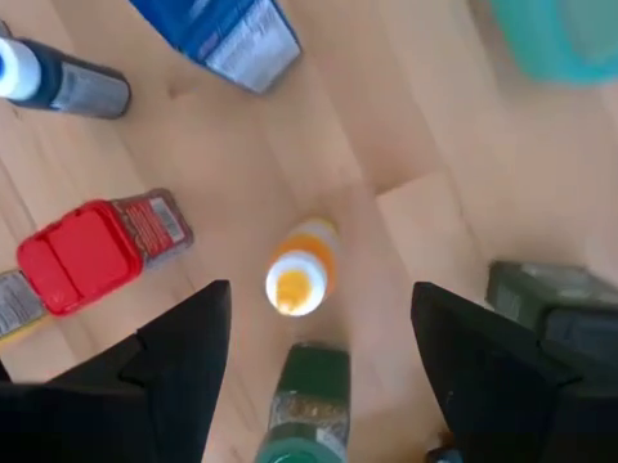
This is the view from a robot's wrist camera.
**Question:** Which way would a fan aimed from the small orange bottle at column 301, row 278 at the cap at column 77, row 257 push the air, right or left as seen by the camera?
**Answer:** left

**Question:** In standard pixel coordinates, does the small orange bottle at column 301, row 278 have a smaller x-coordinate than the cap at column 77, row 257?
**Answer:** no

